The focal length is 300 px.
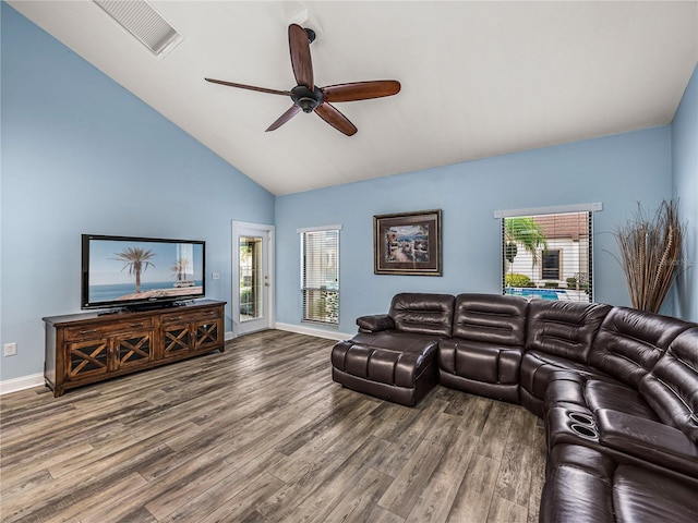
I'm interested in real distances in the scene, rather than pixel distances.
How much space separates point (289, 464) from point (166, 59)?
14.2 ft

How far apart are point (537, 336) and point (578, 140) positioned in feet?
7.40

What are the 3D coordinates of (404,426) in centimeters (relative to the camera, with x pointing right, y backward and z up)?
(46, -247, -138)

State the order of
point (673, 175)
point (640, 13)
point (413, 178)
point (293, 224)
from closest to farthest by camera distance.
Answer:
point (640, 13) < point (673, 175) < point (413, 178) < point (293, 224)

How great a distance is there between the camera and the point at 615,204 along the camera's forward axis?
317 centimetres

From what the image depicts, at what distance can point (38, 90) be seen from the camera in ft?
10.8

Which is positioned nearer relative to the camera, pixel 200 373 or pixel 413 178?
pixel 200 373

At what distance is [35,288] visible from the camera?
129 inches

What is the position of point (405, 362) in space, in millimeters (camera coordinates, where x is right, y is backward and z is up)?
(526, -2773, -946)

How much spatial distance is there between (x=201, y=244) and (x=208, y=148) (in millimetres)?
1647

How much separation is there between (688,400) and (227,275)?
5431mm

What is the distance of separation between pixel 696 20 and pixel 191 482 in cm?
453

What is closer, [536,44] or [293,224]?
[536,44]

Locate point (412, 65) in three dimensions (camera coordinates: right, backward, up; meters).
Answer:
(0.61, -2.81, 1.86)

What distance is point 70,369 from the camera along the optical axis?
10.1 ft

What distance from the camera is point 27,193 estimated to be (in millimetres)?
3221

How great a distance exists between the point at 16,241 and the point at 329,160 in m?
3.78

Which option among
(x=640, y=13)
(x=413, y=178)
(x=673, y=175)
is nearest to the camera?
(x=640, y=13)

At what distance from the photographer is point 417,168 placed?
4.34 metres

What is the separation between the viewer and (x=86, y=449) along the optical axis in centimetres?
219

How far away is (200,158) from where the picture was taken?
4.80 meters

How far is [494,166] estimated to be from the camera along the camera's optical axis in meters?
3.83

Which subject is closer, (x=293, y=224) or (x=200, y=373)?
(x=200, y=373)
